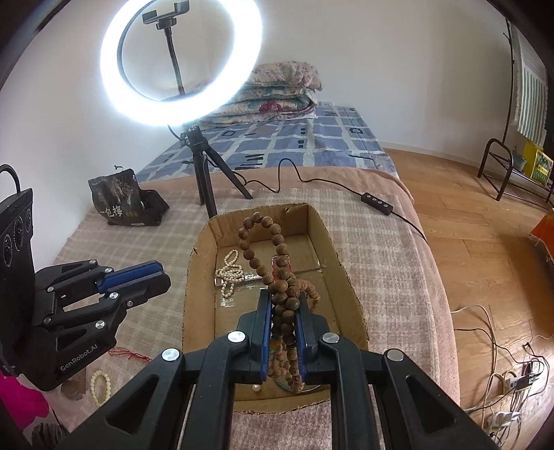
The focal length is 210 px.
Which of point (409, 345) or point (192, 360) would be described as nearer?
point (192, 360)

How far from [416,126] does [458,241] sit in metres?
1.026

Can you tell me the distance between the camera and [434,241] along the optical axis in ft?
2.380

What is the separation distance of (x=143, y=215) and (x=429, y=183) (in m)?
1.398

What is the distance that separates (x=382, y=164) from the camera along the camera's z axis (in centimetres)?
54.7

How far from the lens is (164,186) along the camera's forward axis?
1.851ft

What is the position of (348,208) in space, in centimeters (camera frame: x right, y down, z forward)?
(13.5, -6.2, 39.3)

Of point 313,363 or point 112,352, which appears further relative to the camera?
point 112,352

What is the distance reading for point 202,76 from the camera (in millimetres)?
1084

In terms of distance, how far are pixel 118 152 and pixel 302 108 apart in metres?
0.881

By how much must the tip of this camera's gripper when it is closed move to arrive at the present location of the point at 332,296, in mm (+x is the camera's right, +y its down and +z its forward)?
(68, 35, 128)

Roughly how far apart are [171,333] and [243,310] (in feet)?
0.365

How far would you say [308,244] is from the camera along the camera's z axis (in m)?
0.332

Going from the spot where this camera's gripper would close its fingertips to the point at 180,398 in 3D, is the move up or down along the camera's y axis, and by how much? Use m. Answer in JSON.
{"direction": "down", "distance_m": 0.018}

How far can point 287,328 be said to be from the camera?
0.101 metres

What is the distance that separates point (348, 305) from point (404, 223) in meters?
0.231

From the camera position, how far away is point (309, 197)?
427 mm

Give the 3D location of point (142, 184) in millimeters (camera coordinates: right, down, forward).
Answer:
(-469, -193, 612)

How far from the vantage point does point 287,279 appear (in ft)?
0.366

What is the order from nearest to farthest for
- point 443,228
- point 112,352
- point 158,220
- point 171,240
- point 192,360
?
1. point 192,360
2. point 112,352
3. point 171,240
4. point 158,220
5. point 443,228

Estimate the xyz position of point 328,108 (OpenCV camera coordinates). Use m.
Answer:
(0.330, -0.870, 1.181)

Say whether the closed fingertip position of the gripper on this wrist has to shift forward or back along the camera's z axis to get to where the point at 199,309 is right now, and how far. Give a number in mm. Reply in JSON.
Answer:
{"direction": "forward", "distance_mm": 104}

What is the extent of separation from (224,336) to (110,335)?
0.283ft

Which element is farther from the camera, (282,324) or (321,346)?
(282,324)

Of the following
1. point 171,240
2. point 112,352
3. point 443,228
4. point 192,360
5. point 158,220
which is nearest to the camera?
point 192,360

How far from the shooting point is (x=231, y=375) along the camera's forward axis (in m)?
0.062

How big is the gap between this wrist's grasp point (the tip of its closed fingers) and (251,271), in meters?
0.181
